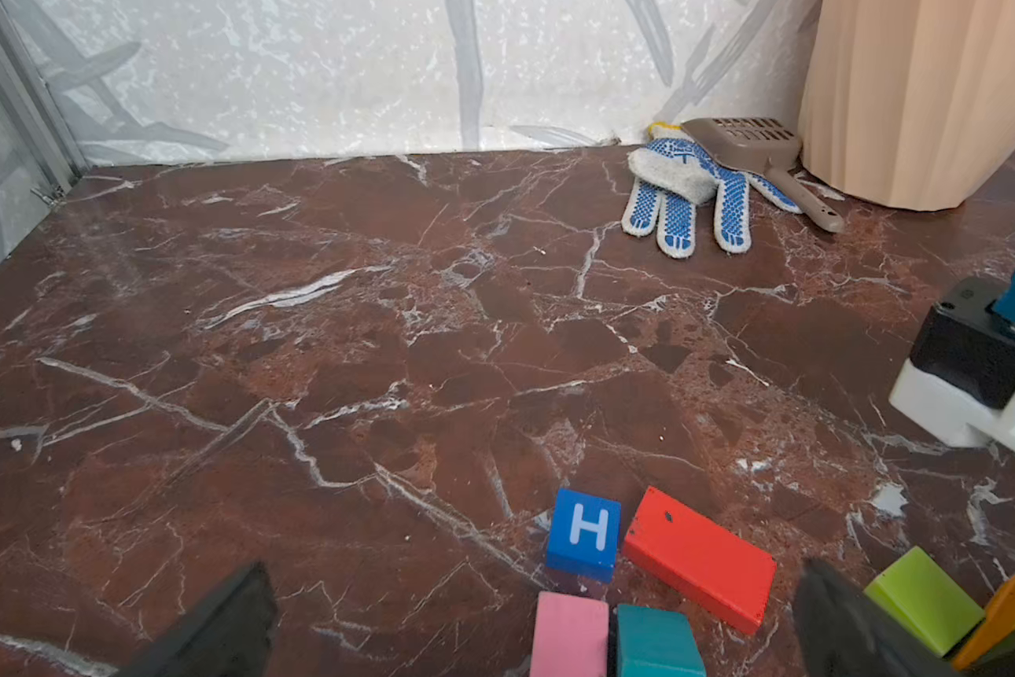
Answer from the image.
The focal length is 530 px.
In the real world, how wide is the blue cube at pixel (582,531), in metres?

0.030

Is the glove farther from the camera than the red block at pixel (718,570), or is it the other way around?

glove

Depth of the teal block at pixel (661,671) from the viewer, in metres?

0.188

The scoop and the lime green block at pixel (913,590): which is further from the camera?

scoop

